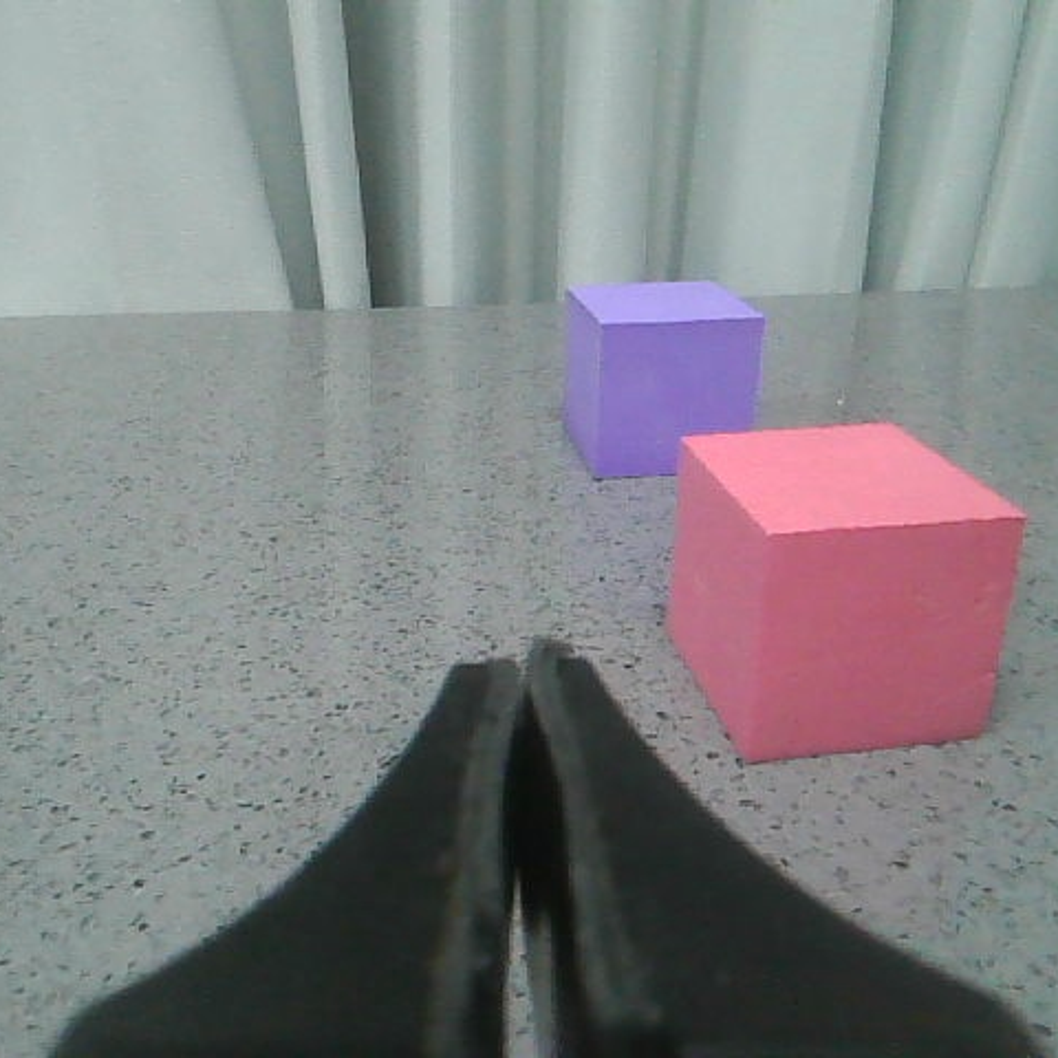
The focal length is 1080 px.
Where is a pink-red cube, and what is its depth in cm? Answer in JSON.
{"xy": [847, 563], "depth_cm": 23.3}
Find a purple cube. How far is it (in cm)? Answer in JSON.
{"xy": [660, 353], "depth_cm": 38.7}
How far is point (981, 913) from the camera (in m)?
0.210
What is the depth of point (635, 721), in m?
0.264
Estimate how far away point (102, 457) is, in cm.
42.0
